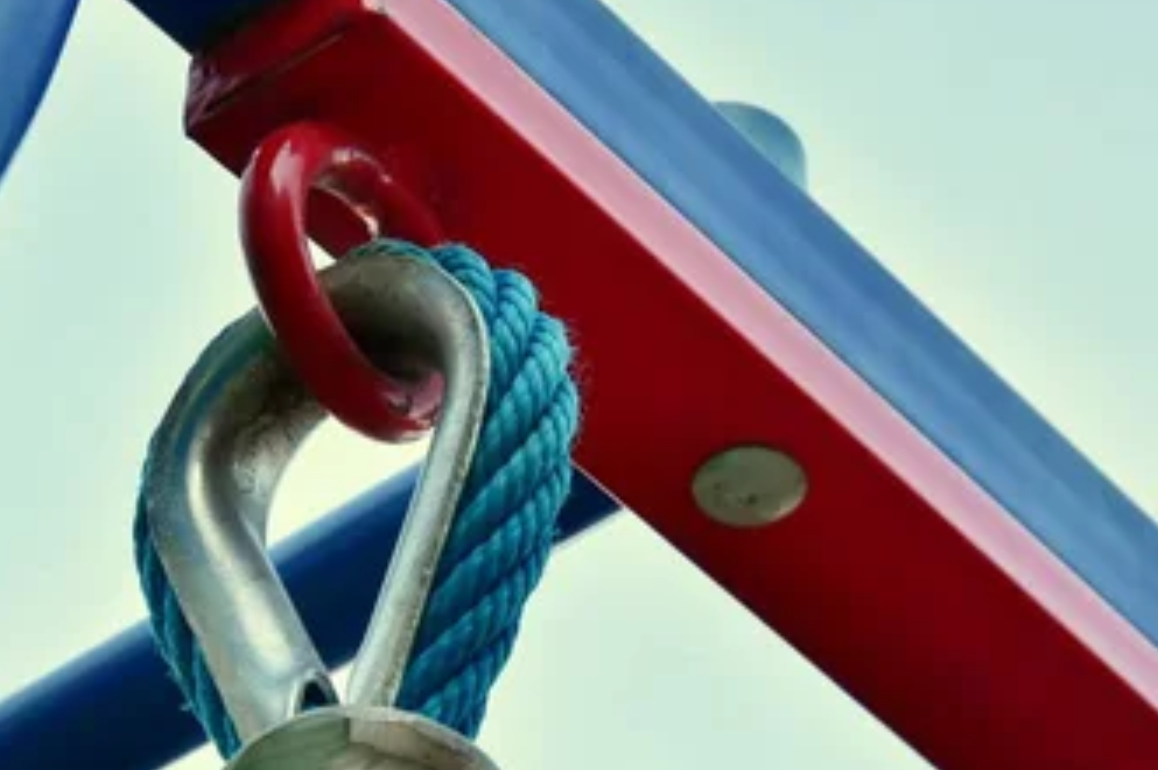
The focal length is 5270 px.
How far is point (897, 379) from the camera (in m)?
0.910
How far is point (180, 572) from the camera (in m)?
0.657
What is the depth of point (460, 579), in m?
0.637
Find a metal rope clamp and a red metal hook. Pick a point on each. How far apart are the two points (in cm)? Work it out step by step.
Metal rope clamp: at (327, 764), depth ≈ 61.0 cm
Red metal hook: at (302, 288), depth ≈ 72.4 cm
Gap in the image plane ≈ 6.3 cm
Depth gap = 72.4 − 61.0 = 11.4 cm
Distance = √(gap in the image plane² + depth gap²) = √(6.3² + 11.4²) = 13.0 cm
